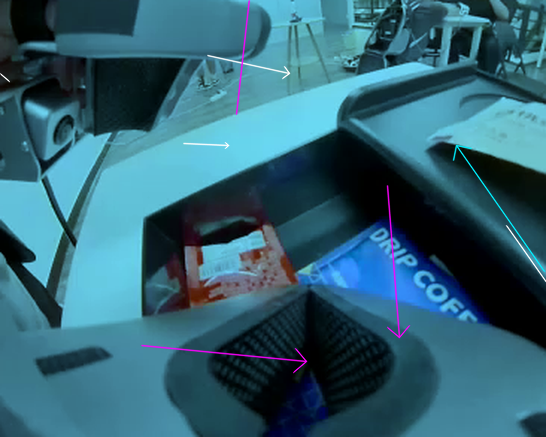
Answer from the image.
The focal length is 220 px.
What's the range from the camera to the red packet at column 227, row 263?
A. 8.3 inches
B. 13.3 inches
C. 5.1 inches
C.
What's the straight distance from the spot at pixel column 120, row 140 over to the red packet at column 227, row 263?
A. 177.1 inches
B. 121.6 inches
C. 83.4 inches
B.
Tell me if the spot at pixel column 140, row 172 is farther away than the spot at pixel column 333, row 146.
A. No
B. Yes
B.
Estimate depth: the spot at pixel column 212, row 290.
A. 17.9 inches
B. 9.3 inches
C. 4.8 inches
C.
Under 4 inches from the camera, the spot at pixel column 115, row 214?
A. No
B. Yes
A.
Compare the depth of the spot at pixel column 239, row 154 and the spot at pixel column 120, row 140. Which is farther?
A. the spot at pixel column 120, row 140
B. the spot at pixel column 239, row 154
A.
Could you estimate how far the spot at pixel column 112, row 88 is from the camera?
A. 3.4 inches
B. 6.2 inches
A.
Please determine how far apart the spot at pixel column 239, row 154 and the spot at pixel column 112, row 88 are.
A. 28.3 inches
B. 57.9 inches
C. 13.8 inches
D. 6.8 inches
D.
